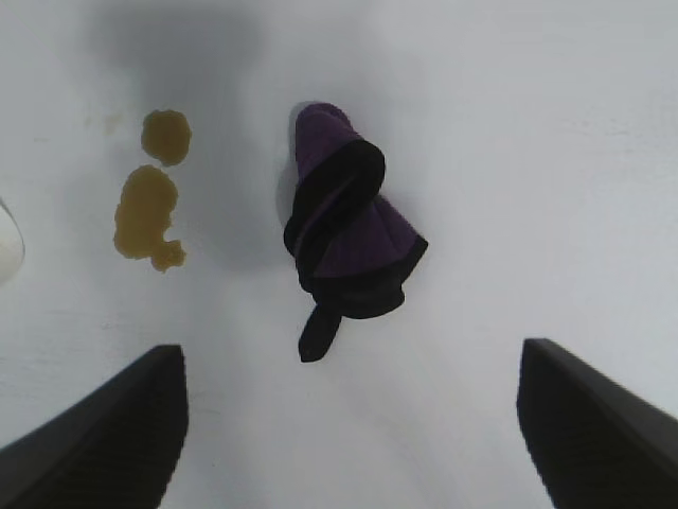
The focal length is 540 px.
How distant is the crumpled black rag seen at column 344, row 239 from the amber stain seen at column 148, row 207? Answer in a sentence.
That's roughly 0.131 metres.
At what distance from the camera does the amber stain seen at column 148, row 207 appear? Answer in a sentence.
Its depth is about 0.314 metres.
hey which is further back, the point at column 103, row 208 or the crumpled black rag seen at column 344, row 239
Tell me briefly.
the point at column 103, row 208
